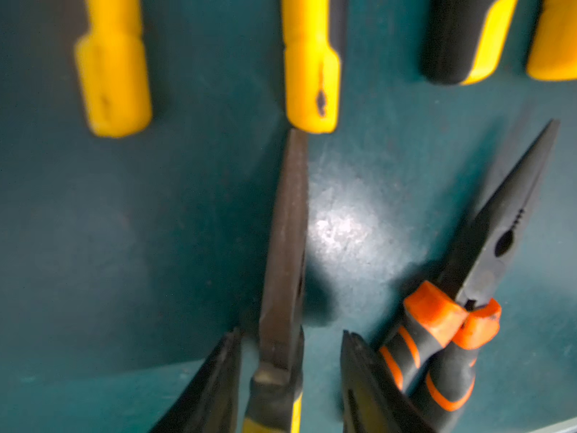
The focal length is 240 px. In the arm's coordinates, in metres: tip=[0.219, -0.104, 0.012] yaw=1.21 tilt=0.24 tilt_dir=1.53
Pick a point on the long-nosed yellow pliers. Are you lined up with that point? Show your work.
Long-nosed yellow pliers: at (283, 243)
Going straight down, the gripper lands at: (292, 346)
Offset right in the image ≈ -0.004 m
Offset up in the image ≈ 0.049 m
Image right, in the arm's axes = (cos(yaw), sin(yaw)) = (cos(1.21), sin(1.21)) = (0.353, 0.936)
Image up, in the arm's axes = (-sin(yaw), cos(yaw)) = (-0.936, 0.353)
Move = offset right * image right + offset up * image up = -0.004 * (0.353, 0.936) + 0.049 * (-0.936, 0.353) = (-0.047, 0.014) m
New position = tip + move = (0.219, -0.104) + (-0.047, 0.014) = (0.172, -0.090) m
Distance to move = sqrt((-0.047)^2 + 0.014^2) = 0.049 m
Lined up (within 0.02 m)? 0.049 >= 0.02, so no
